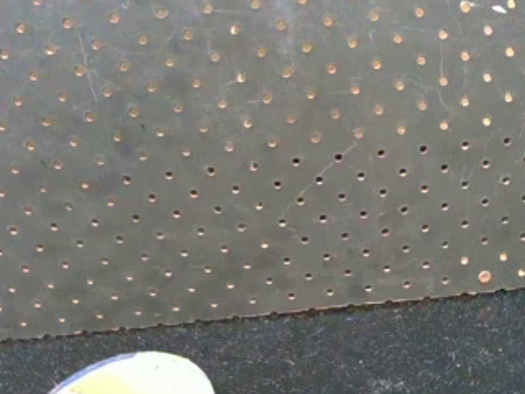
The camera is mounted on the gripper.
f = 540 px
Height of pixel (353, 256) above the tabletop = 37 mm
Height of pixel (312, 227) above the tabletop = 60 mm
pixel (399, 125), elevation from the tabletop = 117 mm
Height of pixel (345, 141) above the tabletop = 111 mm
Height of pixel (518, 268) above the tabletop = 16 mm
